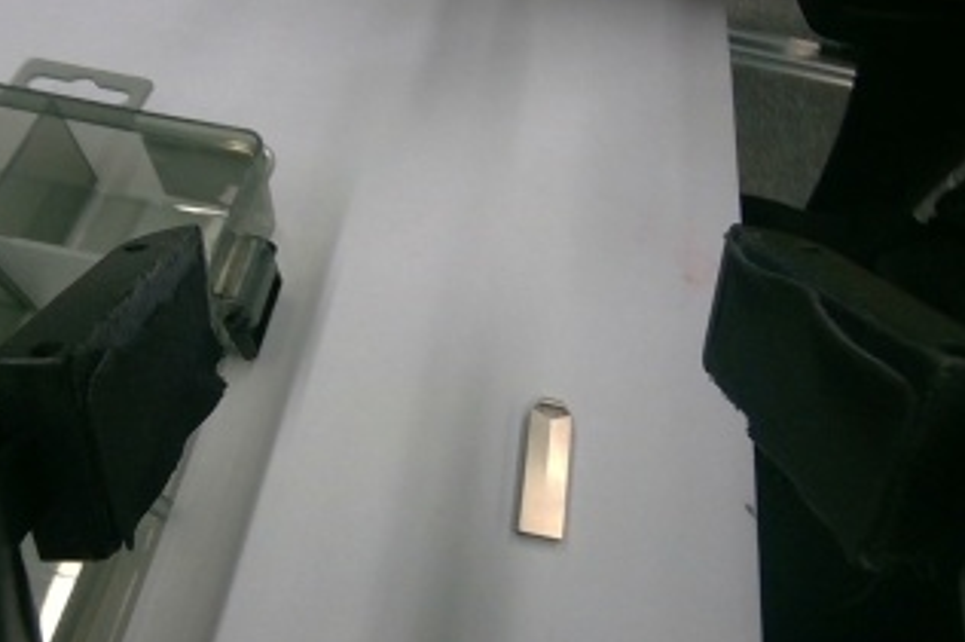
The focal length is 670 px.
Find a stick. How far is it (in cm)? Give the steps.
Location: (545, 469)
Edge pixels: (539, 535), (553, 402)
Size in the image = sqrt((553 - 539)^2 + (535 - 402)^2) = 134 px
True size ≈ 3.7 cm
Distance from the camera = focal length * true size / size in the image = 670 * 3.7 / 134 = 18.5 cm
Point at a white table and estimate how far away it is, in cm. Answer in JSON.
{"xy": [456, 151], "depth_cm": 24.1}
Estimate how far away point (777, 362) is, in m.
0.087
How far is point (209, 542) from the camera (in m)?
0.172
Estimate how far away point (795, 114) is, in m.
0.965
